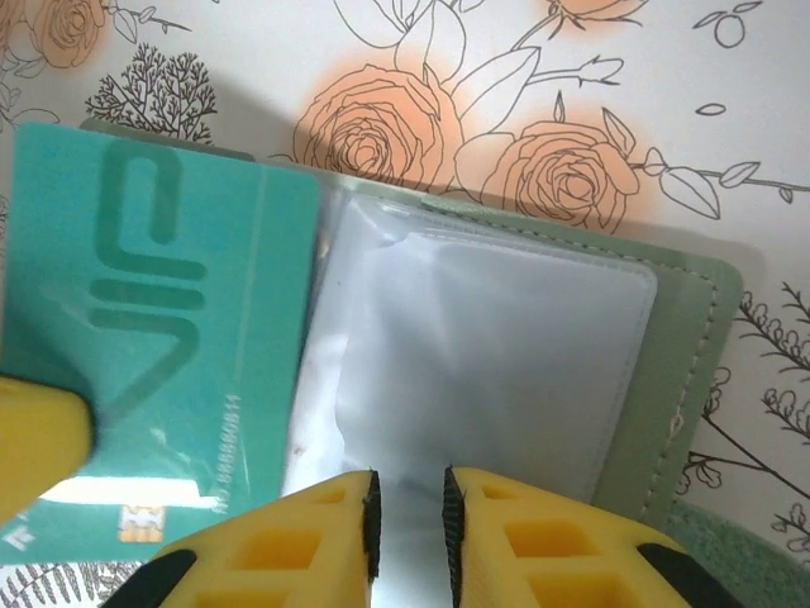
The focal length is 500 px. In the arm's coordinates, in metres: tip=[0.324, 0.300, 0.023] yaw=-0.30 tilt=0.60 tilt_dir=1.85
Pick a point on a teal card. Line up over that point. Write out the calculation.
Teal card: pixel (152, 317)
Spot straight below the gripper: (417, 489)
Error right in the image ≈ -0.047 m
Error up in the image ≈ 0.035 m
Image right, in the arm's axes = (cos(yaw), sin(yaw)) = (cos(-0.30), sin(-0.30)) = (0.955, -0.296)
Image up, in the arm's axes = (-sin(yaw), cos(yaw)) = (0.296, 0.955)
Move = error right × image right + error up × image up = -0.047 × (0.955, -0.296) + 0.035 × (0.296, 0.955) = (-0.035, 0.047) m
New position = tip + move = (0.324, 0.300) + (-0.035, 0.047) = (0.289, 0.347) m
Length of the move = √((-0.035)² + 0.047²) = 0.059 m
Lined up before the move (within 0.02 m)? 0.059 ≥ 0.02, so no
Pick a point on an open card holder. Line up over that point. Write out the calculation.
Open card holder: pixel (690, 367)
Spot straight below the gripper: (417, 489)
Error right in the image ≈ 0.048 m
Error up in the image ≈ 0.024 m
Image right, in the arm's axes = (cos(yaw), sin(yaw)) = (cos(-0.30), sin(-0.30)) = (0.955, -0.296)
Image up, in the arm's axes = (-sin(yaw), cos(yaw)) = (0.296, 0.955)
Move = error right × image right + error up × image up = 0.048 × (0.955, -0.296) + 0.024 × (0.296, 0.955) = (0.053, 0.009) m
New position = tip + move = (0.324, 0.300) + (0.053, 0.009) = (0.377, 0.309) m
Length of the move = √(0.053² + 0.009²) = 0.054 m
Lined up before the move (within 0.02 m)? 0.054 ≥ 0.02, so no
